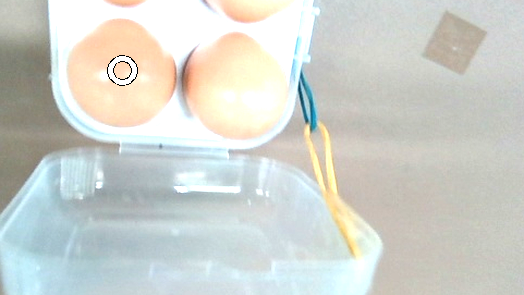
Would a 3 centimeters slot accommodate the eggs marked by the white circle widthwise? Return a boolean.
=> False
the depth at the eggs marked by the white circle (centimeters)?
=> 15.2 centimeters
